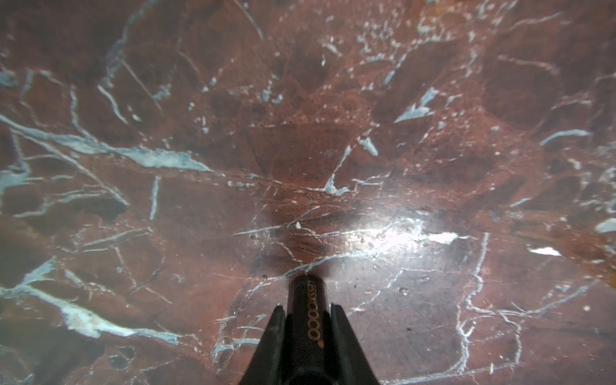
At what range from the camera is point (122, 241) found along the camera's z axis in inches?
4.19

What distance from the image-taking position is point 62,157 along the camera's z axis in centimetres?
9.2

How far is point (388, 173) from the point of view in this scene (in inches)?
3.61

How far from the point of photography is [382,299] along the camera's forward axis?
0.115 m

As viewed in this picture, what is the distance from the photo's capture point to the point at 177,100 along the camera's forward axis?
0.274ft

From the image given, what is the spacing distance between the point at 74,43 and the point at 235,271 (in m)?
0.106

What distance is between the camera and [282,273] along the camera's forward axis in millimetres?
111

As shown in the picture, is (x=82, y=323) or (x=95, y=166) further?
(x=82, y=323)

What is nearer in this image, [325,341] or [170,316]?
[325,341]

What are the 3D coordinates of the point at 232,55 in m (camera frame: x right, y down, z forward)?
(-0.027, -0.046, 0.078)

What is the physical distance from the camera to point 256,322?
0.402 ft

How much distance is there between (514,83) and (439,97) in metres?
0.027

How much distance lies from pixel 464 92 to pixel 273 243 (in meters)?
0.098

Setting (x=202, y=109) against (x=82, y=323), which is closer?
(x=202, y=109)

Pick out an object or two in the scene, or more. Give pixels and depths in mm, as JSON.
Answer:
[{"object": "table", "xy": [167, 200], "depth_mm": 98}, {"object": "black cap", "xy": [306, 290], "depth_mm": 99}]

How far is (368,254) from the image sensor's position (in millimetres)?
106

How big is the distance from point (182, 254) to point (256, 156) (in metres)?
0.062

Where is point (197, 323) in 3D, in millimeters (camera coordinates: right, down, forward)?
(-64, 71, 124)
